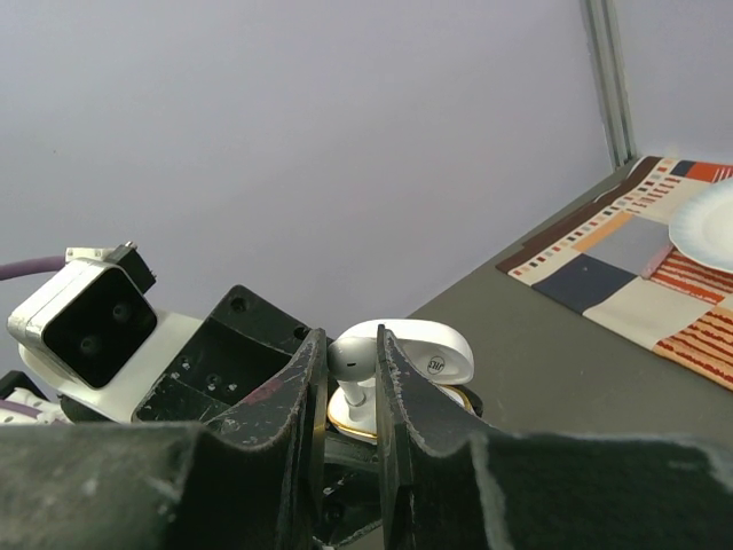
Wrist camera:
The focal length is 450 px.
Is the spot at x=171, y=343 or the spot at x=162, y=246 the nearer one?
The spot at x=171, y=343.
Check whether the distance from the camera to the spot at x=253, y=97 is below 90 cm.
Yes.
I'm wondering how far the spot at x=171, y=343 is from the spot at x=506, y=354. Answer in centimeters.
42.1 cm.
